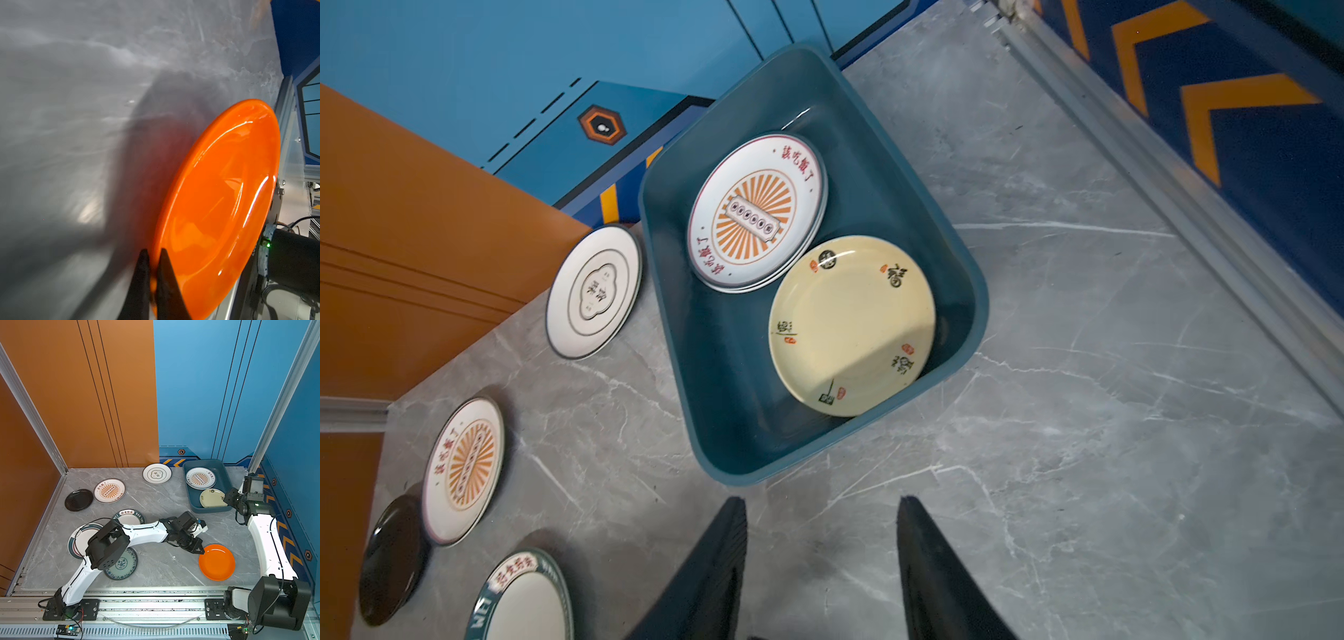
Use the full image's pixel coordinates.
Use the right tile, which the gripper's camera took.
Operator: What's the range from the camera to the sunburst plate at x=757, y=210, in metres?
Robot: 0.40 m.
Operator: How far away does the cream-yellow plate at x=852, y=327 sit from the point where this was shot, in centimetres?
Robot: 33 cm.
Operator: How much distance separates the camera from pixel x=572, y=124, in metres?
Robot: 0.40 m.
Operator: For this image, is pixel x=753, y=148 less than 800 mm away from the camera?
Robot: Yes.
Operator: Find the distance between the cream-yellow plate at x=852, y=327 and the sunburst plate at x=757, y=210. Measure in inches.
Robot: 7 in.
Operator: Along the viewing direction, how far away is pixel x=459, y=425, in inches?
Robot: 21 in.
